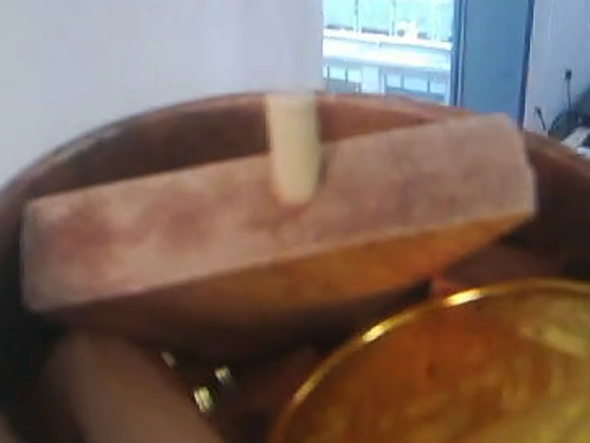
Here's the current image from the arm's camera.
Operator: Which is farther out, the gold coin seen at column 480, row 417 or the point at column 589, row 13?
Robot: the point at column 589, row 13
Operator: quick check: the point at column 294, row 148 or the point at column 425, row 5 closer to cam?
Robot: the point at column 294, row 148
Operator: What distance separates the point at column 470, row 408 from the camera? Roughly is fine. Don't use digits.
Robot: nine centimetres
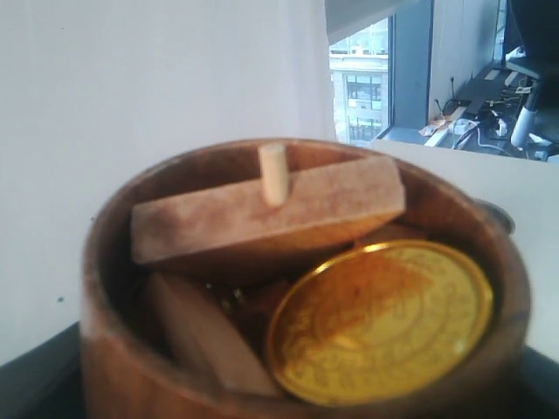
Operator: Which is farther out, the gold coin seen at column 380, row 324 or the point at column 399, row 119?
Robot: the point at column 399, row 119
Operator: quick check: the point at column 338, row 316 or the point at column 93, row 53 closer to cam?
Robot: the point at column 338, row 316
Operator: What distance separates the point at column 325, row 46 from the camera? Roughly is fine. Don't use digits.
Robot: seventy-three centimetres
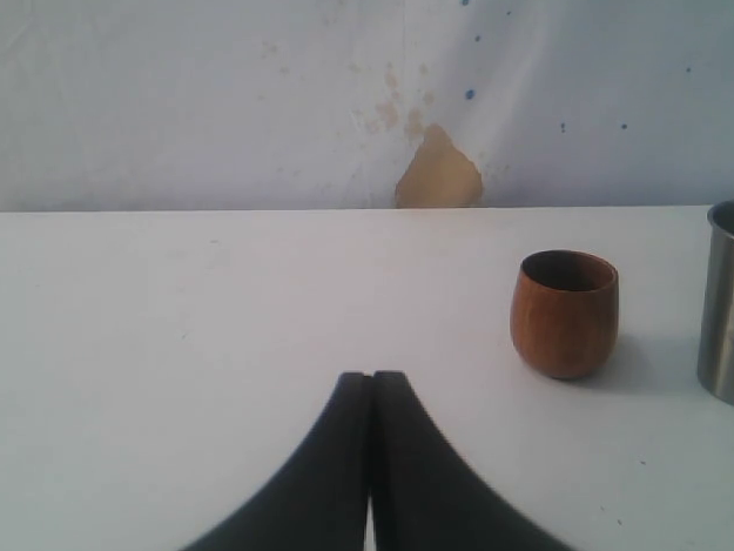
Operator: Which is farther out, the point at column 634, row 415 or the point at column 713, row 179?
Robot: the point at column 713, row 179
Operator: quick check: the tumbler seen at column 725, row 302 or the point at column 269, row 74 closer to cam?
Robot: the tumbler seen at column 725, row 302
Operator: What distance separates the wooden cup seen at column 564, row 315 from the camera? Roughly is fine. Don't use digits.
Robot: thirty-eight centimetres
